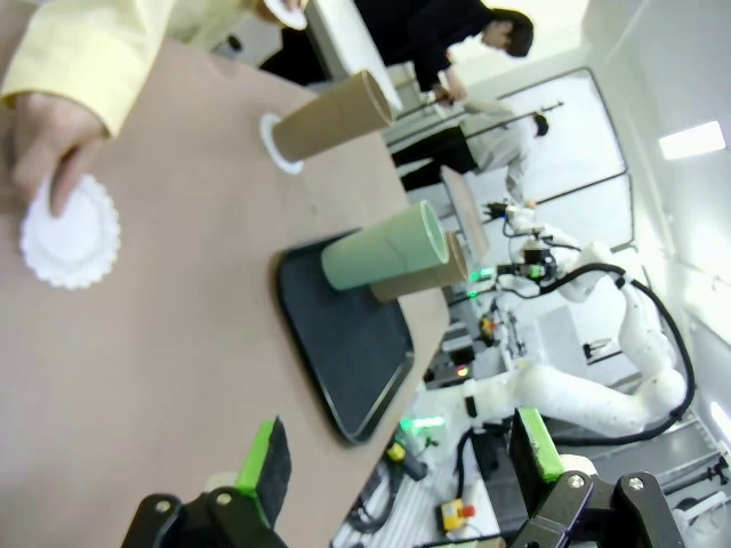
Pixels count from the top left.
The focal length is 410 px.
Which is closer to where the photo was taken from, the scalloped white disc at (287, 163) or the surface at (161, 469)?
The surface at (161, 469)
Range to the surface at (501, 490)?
About 3.71 m
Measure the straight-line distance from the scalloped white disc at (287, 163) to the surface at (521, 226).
About 1.94 m
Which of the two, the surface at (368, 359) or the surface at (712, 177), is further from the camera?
The surface at (712, 177)
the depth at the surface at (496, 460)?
About 2.45 m
